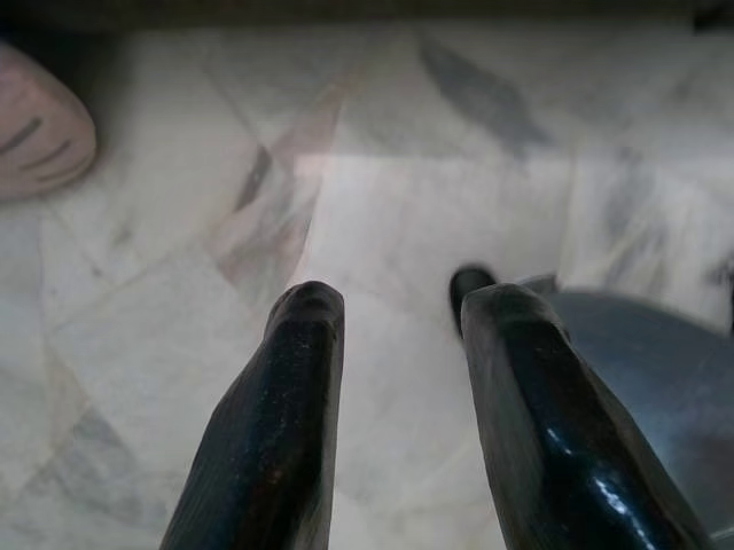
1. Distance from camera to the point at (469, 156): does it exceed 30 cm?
yep
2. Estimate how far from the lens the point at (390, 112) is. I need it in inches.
Approximately 24.6 in.
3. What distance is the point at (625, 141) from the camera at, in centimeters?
Roughly 59.3 cm from the viewpoint.
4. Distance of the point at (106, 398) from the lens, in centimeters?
The point at (106, 398) sits about 70.1 cm away.
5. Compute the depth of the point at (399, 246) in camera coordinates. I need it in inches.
Maybe 24.7 in.
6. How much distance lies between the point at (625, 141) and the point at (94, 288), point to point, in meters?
roughly 0.779 m
